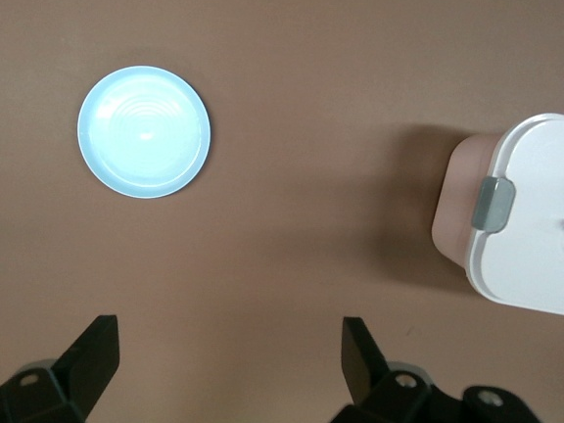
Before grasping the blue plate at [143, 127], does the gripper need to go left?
Yes.
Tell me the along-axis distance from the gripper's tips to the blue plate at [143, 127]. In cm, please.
39.3
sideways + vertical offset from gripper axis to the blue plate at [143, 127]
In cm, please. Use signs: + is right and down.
(-14.9, -12.5)
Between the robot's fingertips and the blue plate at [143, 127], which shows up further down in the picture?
The robot's fingertips.
